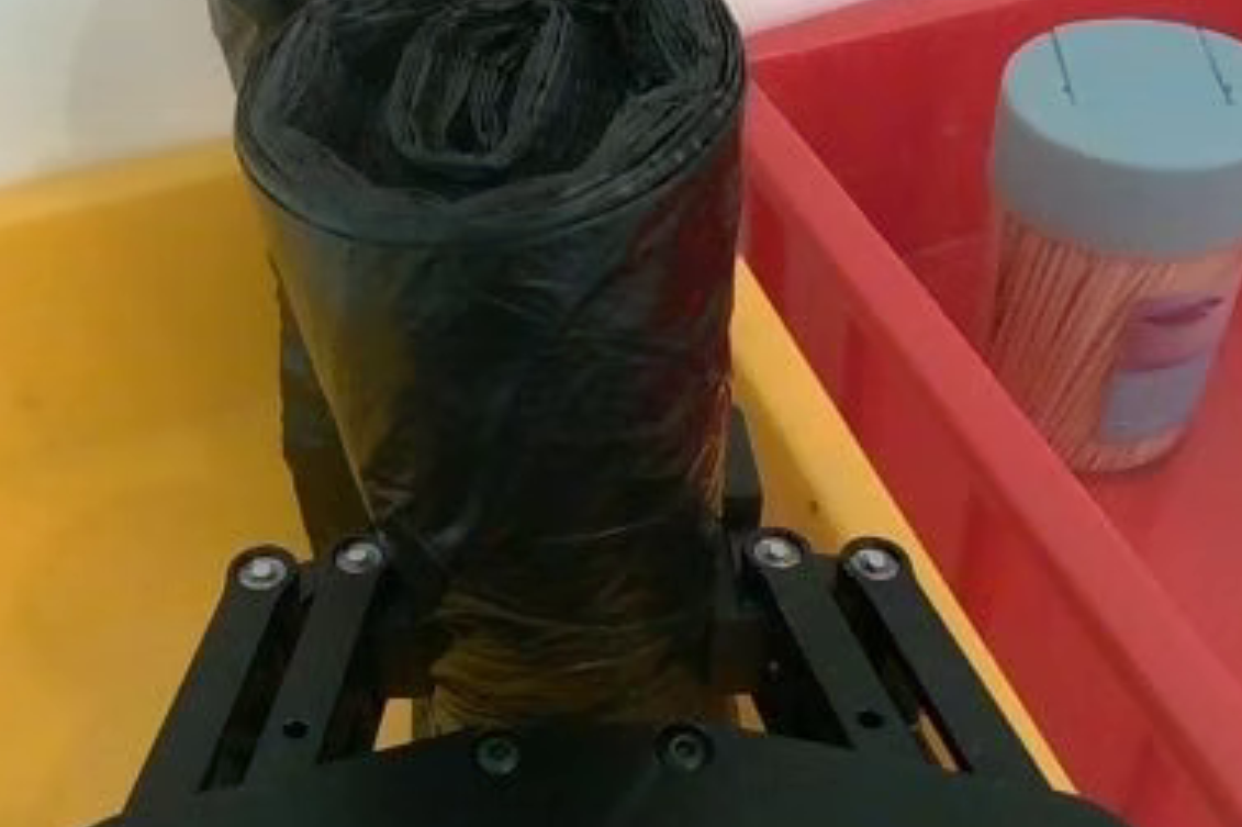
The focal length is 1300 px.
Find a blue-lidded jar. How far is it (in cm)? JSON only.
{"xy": [1131, 301], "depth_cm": 23.6}
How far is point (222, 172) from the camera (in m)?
0.276
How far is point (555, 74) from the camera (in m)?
0.125
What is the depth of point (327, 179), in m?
0.109
